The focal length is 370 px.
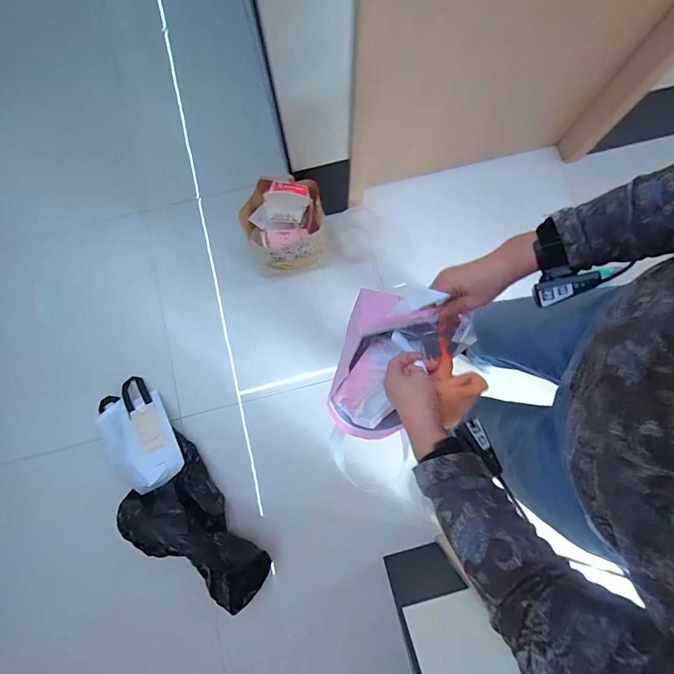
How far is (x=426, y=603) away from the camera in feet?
2.919

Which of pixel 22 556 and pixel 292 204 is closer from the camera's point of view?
pixel 292 204

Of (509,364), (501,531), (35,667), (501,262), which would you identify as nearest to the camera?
(501,531)

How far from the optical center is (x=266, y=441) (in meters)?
1.352

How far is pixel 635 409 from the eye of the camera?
243 mm

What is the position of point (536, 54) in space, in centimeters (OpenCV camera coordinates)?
(61.7, -87.4, 113.0)

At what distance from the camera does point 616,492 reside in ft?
0.750

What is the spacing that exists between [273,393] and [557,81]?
1.457 meters

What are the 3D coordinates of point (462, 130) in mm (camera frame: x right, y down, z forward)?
(505, -830, 1469)

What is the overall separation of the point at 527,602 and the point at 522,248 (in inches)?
14.68

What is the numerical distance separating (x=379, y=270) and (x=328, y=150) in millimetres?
506

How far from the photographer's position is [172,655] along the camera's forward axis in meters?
1.617

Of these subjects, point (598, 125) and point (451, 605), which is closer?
point (451, 605)

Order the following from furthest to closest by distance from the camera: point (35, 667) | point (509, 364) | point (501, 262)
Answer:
point (35, 667) → point (509, 364) → point (501, 262)

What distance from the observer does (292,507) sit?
1.382 metres

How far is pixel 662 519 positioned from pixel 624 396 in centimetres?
7.8

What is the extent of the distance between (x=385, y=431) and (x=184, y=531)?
2.577 feet

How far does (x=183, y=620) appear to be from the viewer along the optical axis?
1.688m

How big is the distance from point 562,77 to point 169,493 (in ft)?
6.145

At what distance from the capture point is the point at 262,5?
689mm

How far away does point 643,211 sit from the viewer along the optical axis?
370 mm

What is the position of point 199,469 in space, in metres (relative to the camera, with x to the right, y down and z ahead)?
(-0.458, 0.440, 1.214)

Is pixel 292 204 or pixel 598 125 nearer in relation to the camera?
pixel 292 204
